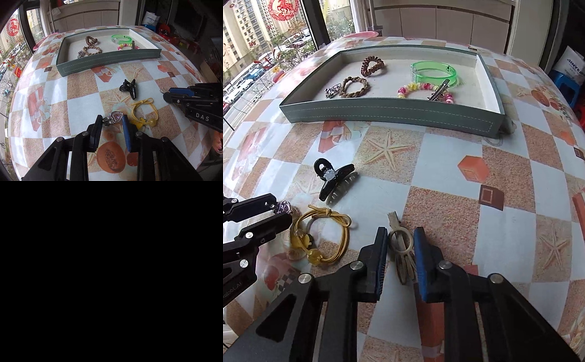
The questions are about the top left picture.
Query: Is the separation between the green-grey tray seen at column 111, row 61 and the camera under 0.32 m? Answer yes or no.
Result: yes
Query: Which is the closer of the two, the purple heart-shaped clip seen at column 116, row 116 or the point at column 62, row 76?
Result: the purple heart-shaped clip seen at column 116, row 116
Query: Need depth of the point at column 129, row 112 from the camera. Give it in metres. No need to be exact.
Result: approximately 0.14 m
Query: Report the depth value at the point at column 150, row 70. Give it in metres. No need to be exact.
Result: approximately 0.20 m
Query: How far away from the viewer does the point at column 77, row 109 sit? Give it in metres. No need to be exact.
Result: approximately 0.14 m
Query: which of the point at column 166, row 51 and the point at column 64, row 54 does the camera see from farther away
Result: the point at column 166, row 51
